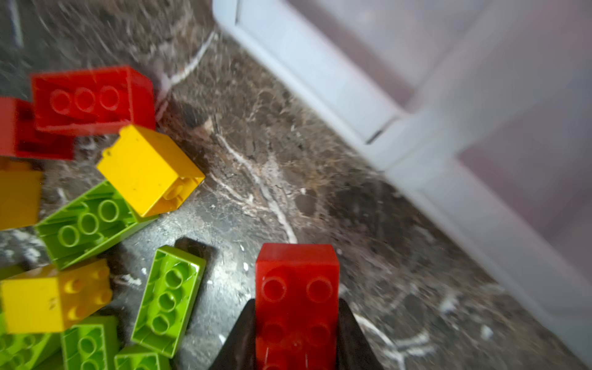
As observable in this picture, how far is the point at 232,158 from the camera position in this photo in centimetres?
14.4

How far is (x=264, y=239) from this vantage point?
0.146 metres

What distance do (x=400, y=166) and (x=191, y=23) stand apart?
15.9 centimetres

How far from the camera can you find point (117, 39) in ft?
0.473

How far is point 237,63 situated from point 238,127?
1.55 inches

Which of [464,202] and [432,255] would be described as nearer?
[464,202]

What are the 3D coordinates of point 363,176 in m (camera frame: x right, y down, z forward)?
(0.047, -0.008, 0.139)

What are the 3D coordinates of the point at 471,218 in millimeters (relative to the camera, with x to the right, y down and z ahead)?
(83, 13, 97)

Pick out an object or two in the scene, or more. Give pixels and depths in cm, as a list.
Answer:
- red studded plastic brick (296,304): 7.6 cm

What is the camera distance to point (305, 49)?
9.7cm

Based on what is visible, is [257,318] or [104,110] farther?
[104,110]

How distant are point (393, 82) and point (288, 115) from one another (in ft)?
0.231

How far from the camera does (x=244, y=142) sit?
142mm

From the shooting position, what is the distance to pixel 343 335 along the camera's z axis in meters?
0.071

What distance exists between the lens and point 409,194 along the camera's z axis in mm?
107

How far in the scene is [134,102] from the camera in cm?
12.4

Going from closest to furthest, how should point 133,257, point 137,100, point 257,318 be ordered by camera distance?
point 257,318 < point 137,100 < point 133,257

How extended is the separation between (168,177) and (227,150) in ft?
0.135
